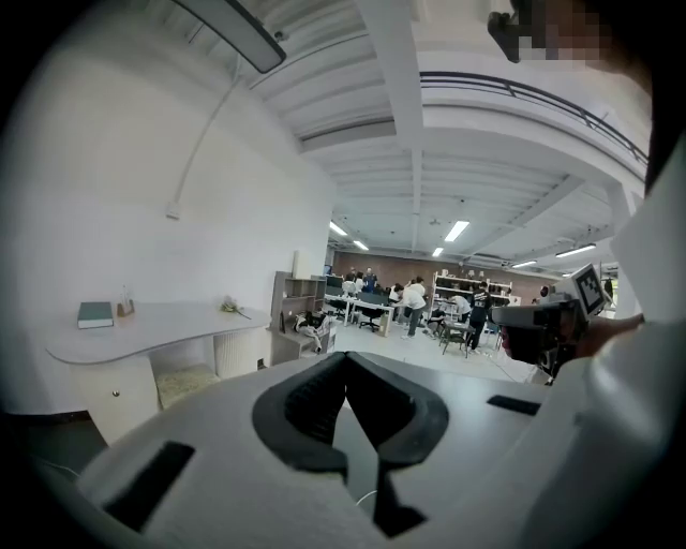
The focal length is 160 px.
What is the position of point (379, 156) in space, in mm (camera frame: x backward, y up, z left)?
(-1839, 1567, -492)

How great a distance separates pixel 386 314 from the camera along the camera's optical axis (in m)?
4.076

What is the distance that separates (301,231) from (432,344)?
3.835 metres

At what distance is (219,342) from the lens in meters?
0.782

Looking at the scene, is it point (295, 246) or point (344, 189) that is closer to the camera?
point (295, 246)

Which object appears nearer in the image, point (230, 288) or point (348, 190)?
point (230, 288)

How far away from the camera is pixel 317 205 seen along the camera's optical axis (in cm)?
224.8

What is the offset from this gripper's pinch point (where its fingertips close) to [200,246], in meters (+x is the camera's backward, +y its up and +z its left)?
(-0.830, 0.255, 1.035)

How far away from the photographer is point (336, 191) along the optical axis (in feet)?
8.916

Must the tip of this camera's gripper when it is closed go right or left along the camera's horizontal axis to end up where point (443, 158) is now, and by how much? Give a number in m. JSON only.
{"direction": "right", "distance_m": 1.273}

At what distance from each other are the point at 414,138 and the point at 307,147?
1240 mm

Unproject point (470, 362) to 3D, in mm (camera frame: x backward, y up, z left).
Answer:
(-2499, -1790, -2546)

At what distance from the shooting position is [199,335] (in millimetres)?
551

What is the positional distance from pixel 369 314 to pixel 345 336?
1.250 meters

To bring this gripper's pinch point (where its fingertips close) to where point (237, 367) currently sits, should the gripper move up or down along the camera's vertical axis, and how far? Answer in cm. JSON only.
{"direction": "down", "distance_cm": 55.9}

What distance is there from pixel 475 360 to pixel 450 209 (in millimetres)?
3184

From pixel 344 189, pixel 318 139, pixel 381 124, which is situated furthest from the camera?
pixel 344 189

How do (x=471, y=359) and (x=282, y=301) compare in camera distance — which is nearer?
(x=282, y=301)

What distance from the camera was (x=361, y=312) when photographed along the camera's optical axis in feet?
15.607

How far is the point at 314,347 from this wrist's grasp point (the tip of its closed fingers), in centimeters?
178.0

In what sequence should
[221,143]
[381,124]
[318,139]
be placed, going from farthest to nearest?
[318,139], [381,124], [221,143]

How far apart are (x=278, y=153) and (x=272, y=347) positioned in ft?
7.078

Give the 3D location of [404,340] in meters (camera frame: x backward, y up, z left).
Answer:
(-3.651, -1.634, -1.511)

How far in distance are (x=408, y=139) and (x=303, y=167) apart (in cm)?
129.3

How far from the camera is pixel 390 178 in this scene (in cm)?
230.3

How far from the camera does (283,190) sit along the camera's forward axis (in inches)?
63.31

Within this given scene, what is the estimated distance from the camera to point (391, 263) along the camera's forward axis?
16.401ft
